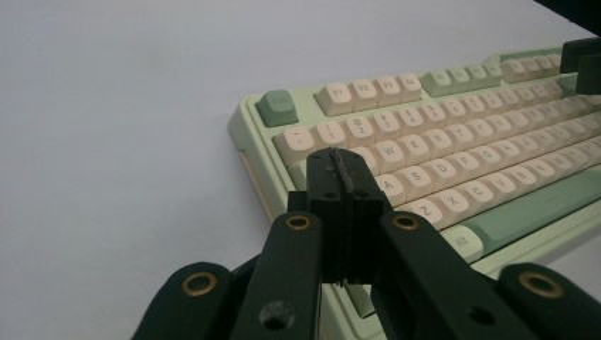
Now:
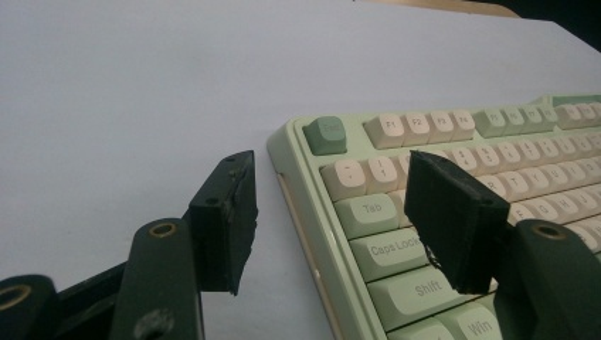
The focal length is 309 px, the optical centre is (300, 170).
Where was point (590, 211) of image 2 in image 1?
[531, 152]
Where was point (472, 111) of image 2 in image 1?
[420, 74]
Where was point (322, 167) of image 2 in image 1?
[274, 137]
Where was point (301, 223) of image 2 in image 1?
[261, 191]
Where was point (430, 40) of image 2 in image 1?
[386, 15]
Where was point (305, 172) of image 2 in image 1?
[259, 143]
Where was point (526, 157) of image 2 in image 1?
[471, 110]
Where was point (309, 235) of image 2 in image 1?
[269, 201]
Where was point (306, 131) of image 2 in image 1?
[258, 106]
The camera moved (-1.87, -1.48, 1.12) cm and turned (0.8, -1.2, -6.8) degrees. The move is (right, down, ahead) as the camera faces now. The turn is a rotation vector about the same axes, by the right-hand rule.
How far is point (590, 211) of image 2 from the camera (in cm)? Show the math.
In image 1: (531, 152)
Lens distortion: small
Without the rotation = (531, 152) rotated by (-0.8, 1.2, 6.8) degrees = (541, 184)
Parallax in x = 541 − 590 = -49 px
Pixels from centre = 541 − 300 = 241 px
Depth = (focal length × move right − pixels from centre × move ahead) ÷ parallax = (309 × (-1.87) − 241 × 1.12) ÷ (-49) = (-577.83 − 269.92) ÷ (-49) = -847.75 ÷ (-49) = 17.3 cm
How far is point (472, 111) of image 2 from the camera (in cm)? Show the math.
In image 1: (420, 74)
Lens distortion: small
Without the rotation = (420, 74) rotated by (-0.8, 1.2, 6.8) degrees = (437, 93)
Parallax in x = 437 − 472 = -35 px
Pixels from centre = 437 − 300 = 137 px
Depth = (focal length × move right − pixels from centre × move ahead) ÷ parallax = (309 × (-1.87) − 137 × 1.12) ÷ (-35) = (-577.83 − 153.44) ÷ (-35) = -731.27 ÷ (-35) = 20.9 cm
